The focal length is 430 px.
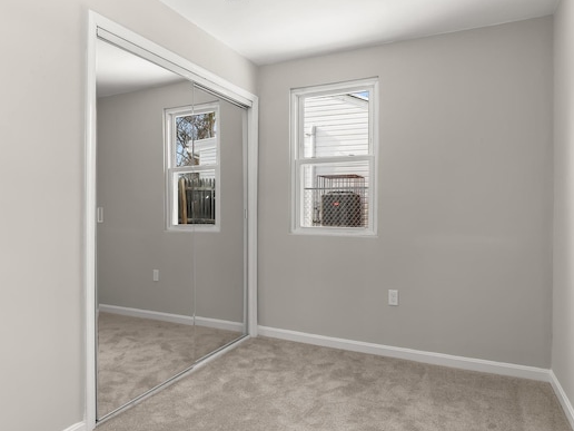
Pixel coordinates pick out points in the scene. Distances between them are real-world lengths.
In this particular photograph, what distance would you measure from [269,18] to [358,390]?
2.55m

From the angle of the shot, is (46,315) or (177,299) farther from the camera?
(177,299)

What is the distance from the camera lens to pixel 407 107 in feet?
10.7

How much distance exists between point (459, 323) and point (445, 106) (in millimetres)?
1597

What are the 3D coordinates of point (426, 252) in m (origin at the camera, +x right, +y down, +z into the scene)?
(1.05, 0.27, 3.22)

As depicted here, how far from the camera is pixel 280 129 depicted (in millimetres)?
3741

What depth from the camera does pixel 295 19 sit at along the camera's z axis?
290 centimetres

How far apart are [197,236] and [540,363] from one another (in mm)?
2526

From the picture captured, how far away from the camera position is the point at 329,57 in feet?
11.6

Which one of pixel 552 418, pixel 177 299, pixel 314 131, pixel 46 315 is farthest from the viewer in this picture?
pixel 314 131

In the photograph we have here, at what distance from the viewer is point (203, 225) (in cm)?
319

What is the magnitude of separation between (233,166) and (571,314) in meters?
2.52

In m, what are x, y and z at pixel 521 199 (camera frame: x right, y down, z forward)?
(1.61, -0.11, 2.92)

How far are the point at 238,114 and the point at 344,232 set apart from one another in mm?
1354

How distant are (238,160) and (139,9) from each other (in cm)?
144

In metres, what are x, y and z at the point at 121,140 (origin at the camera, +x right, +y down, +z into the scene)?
(-0.96, -0.43, 2.45)

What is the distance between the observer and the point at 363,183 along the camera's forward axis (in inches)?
139

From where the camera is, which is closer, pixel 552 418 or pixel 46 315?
pixel 46 315

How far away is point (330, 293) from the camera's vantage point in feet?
11.8

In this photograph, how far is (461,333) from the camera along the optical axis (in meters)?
3.14

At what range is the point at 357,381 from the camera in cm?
291

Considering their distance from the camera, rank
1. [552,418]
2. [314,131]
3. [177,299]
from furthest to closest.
1. [314,131]
2. [177,299]
3. [552,418]

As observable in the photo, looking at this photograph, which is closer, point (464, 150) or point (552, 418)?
point (552, 418)
